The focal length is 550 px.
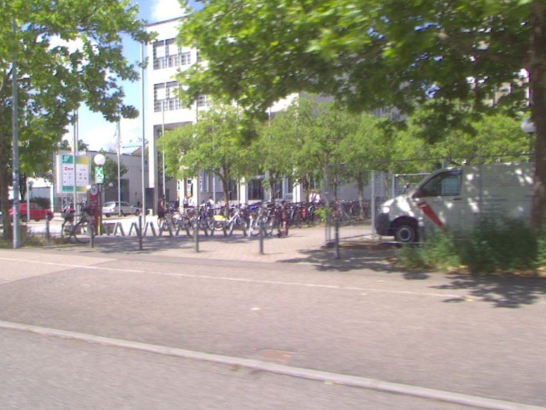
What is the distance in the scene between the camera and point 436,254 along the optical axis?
382 inches

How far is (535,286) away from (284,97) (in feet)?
17.7

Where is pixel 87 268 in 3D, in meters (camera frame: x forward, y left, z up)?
(10.06, 3.53, -1.15)

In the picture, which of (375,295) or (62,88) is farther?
(62,88)

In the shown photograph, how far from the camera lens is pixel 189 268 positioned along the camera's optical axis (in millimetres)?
10018

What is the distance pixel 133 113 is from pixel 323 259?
10325mm

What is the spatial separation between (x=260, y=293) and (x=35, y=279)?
4.08m

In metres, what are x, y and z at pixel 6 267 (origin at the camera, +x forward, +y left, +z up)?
(10.02, 5.10, -1.16)

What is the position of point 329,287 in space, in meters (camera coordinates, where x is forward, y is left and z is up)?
(8.04, -0.81, -1.15)

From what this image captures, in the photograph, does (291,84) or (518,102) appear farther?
(518,102)

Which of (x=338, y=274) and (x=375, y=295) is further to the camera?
(x=338, y=274)

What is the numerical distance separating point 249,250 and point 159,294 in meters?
5.02

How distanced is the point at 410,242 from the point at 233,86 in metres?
4.60

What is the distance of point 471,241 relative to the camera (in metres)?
9.40

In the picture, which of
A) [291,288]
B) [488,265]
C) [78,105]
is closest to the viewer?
[291,288]

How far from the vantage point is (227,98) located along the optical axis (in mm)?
11284

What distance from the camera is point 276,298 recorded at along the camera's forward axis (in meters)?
7.29

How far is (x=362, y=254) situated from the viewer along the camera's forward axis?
1148 cm

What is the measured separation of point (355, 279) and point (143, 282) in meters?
3.36

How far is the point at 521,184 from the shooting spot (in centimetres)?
1278

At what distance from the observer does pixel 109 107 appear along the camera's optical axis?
17.1 metres

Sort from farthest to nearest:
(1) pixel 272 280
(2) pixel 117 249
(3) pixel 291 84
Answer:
(2) pixel 117 249 > (3) pixel 291 84 > (1) pixel 272 280

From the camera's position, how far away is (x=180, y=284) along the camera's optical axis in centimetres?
834
